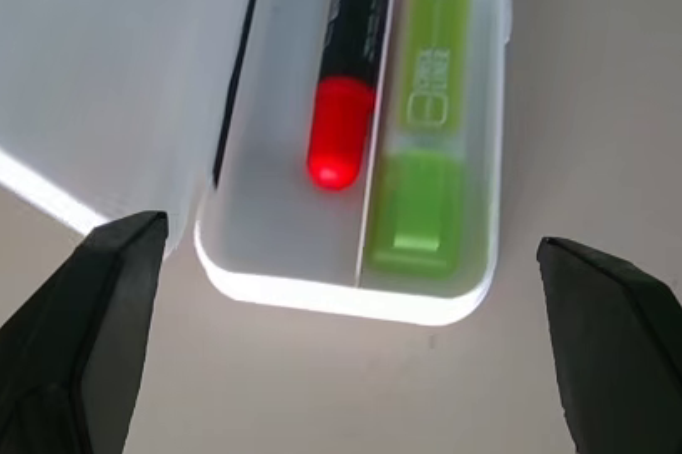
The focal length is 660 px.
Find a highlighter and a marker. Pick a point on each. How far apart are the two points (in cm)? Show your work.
Highlighter: at (430, 121), depth ≈ 19.7 cm
Marker: at (351, 39), depth ≈ 20.3 cm
Difference across the image ≈ 3.5 cm
Depth difference = 20.3 - 19.7 = 0.6 cm
Distance = sqrt(difference across the image^2 + depth difference^2) = sqrt(3.5^2 + 0.6^2) = 3.6 cm
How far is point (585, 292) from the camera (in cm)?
10.2
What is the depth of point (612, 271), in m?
0.098
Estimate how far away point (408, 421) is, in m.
0.176
